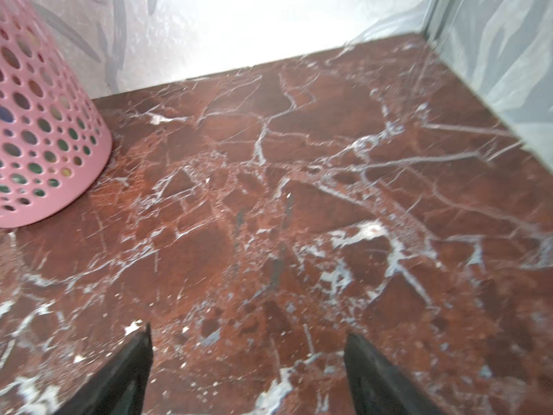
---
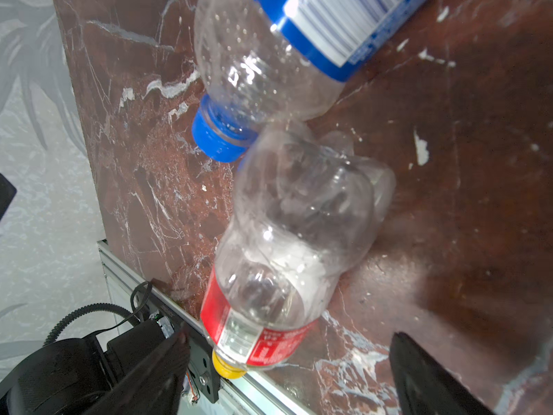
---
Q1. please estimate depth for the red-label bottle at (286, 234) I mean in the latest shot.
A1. approximately 77 mm

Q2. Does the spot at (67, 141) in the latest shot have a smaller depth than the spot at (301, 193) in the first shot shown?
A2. no

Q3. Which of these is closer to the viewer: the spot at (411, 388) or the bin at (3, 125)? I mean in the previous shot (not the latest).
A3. the spot at (411, 388)

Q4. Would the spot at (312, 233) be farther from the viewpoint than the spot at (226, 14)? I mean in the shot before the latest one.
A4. no

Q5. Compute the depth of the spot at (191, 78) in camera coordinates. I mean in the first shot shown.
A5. approximately 415 mm

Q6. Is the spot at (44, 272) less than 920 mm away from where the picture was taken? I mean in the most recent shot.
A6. yes

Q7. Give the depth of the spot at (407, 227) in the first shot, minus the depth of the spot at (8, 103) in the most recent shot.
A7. -168 mm

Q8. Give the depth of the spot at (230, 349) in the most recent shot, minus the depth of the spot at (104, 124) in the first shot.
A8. -206 mm

